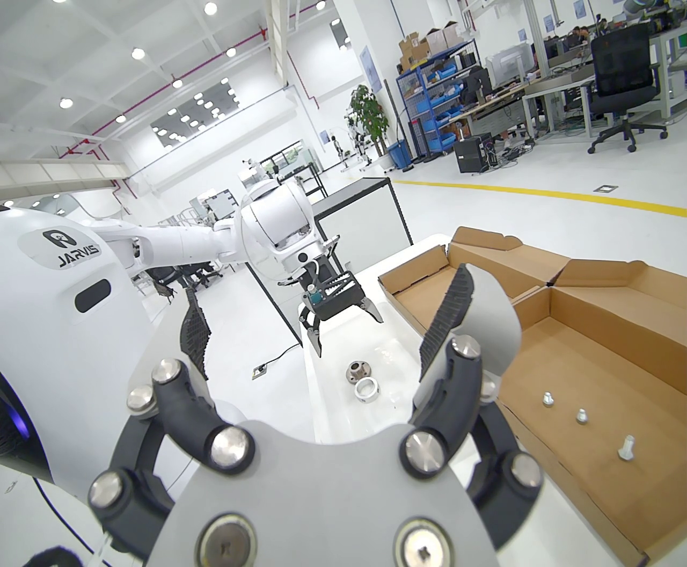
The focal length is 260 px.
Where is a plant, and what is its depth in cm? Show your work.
Pixel: (368, 111)
Endpoints: (361, 126), (383, 112)
Apparent span = sqrt((383 - 361)^2 + (126 - 112)^2) = 26 px
True span: about 48.9 cm
Depth = focal length * true span / apparent span = 260 * 48.9 / 26 = 489.0 cm
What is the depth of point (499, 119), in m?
3.513
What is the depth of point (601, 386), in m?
0.327
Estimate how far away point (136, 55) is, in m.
4.222
